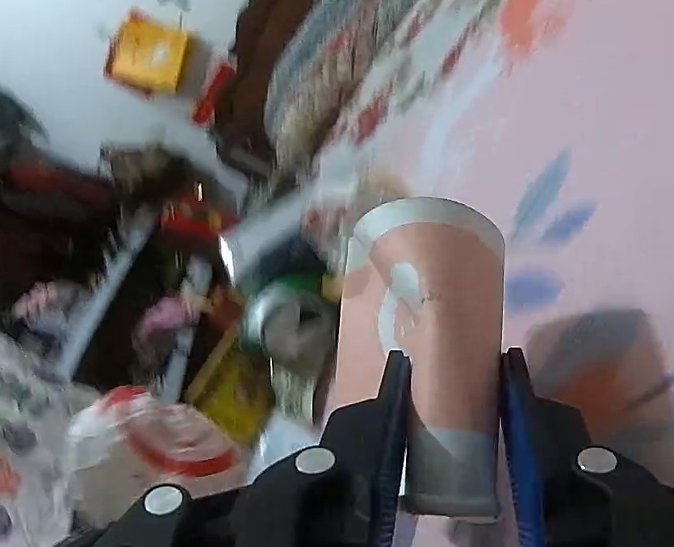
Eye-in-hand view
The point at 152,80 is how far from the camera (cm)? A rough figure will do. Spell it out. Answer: Two hundred twenty-four centimetres
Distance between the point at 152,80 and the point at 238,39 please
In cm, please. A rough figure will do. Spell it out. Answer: Forty-seven centimetres
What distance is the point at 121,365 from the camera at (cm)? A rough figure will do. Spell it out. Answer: One hundred seventy-three centimetres
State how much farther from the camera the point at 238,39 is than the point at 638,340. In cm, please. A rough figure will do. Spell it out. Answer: Two hundred seven centimetres
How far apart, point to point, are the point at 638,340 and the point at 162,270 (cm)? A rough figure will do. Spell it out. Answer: Two hundred thirty-one centimetres
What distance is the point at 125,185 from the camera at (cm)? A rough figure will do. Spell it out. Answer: Two hundred sixteen centimetres
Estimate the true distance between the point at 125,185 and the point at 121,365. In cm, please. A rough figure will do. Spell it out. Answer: Eighty-seven centimetres
